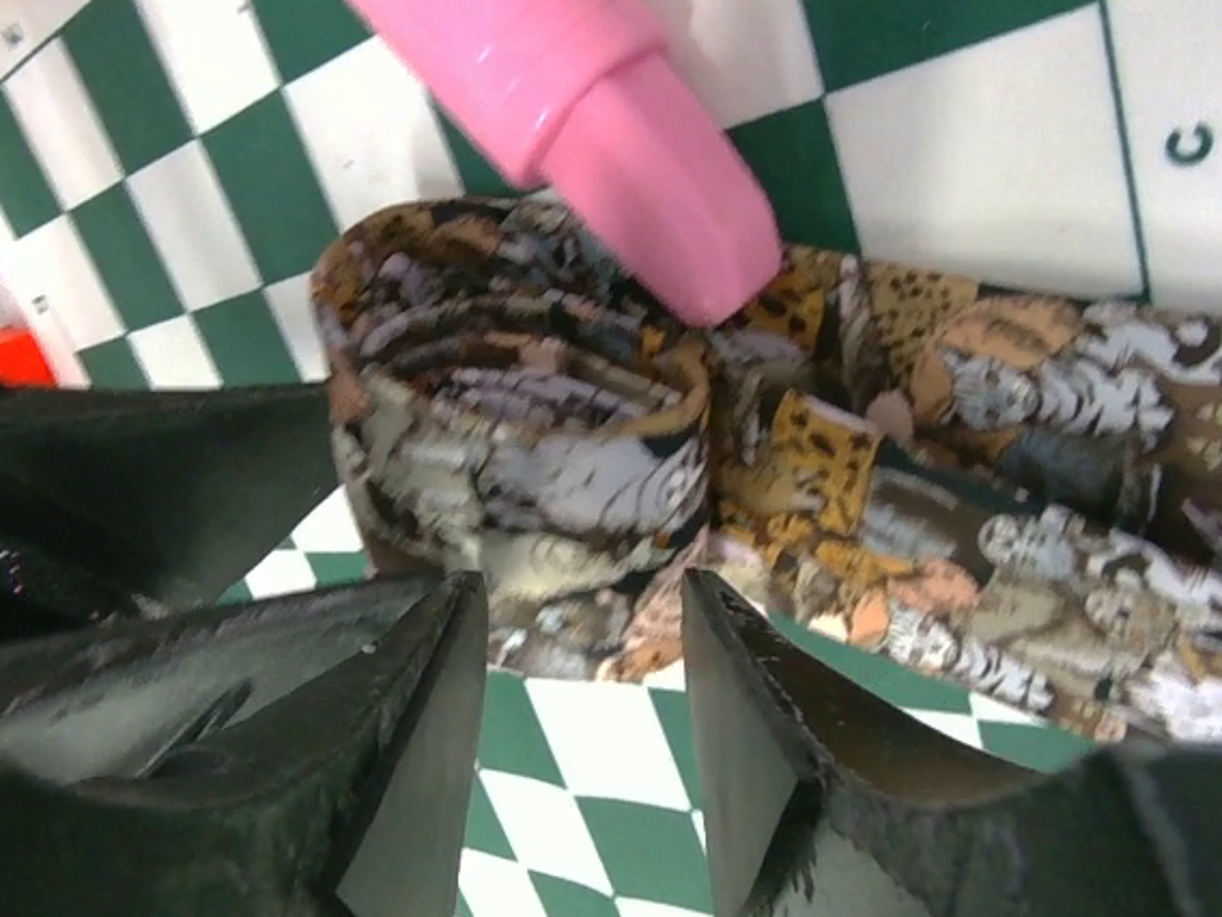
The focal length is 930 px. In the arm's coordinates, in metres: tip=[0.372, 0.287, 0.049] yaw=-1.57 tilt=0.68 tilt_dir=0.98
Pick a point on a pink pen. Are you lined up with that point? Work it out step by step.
Pink pen: pixel (523, 33)
Spot straight below the gripper: (582, 589)
Offset right in the image ≈ -0.016 m
Offset up in the image ≈ 0.080 m
Image right, in the arm's axes = (cos(yaw), sin(yaw)) = (cos(-1.57), sin(-1.57)) = (0.001, -1.000)
Image up, in the arm's axes = (-sin(yaw), cos(yaw)) = (1.000, 0.001)
Move = offset right × image right + offset up × image up = -0.016 × (0.001, -1.000) + 0.080 × (1.000, 0.001) = (0.080, 0.016) m
New position = tip + move = (0.372, 0.287) + (0.080, 0.016) = (0.452, 0.303) m
Distance to move = √(0.080² + 0.016²) = 0.082 m
Lined up (within 0.02 m)? 0.082 ≥ 0.02, so no
